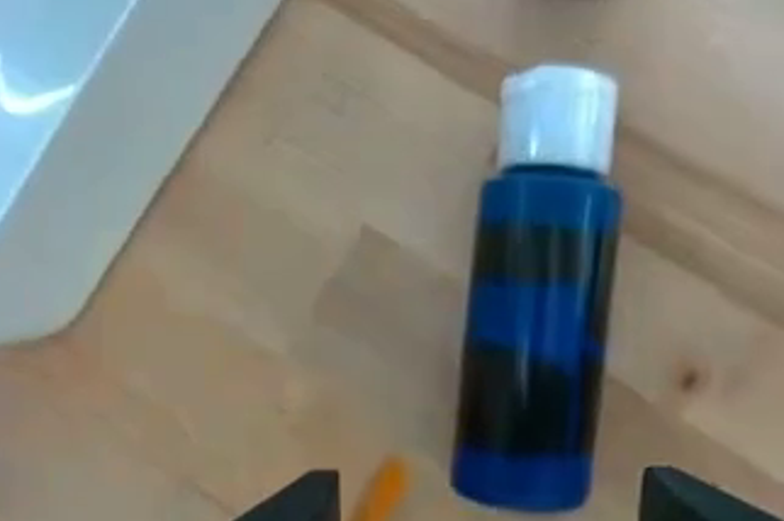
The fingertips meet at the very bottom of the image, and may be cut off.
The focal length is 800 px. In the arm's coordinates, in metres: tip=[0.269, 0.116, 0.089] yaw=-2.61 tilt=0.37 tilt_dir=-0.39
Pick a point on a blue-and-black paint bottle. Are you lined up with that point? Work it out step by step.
Blue-and-black paint bottle: at (544, 261)
Spot straight below the gripper: (552, 436)
Error right in the picture ≈ -0.003 m
Error up in the picture ≈ 0.039 m
Picture right, in the arm's axes = (cos(yaw), sin(yaw)) = (cos(-2.61), sin(-2.61)) = (-0.862, -0.507)
Picture up, in the arm's axes = (-sin(yaw), cos(yaw)) = (0.507, -0.862)
Move = error right · picture right + error up · picture up = -0.003 · (-0.862, -0.507) + 0.039 · (0.507, -0.862) = (0.022, -0.032) m
Target = tip + move = (0.269, 0.116) + (0.022, -0.032) = (0.291, 0.084) m
Length of the move = √(0.022² + (-0.032)²) = 0.039 m
Lined up (within 0.02 m)? 0.039 ≥ 0.02, so no
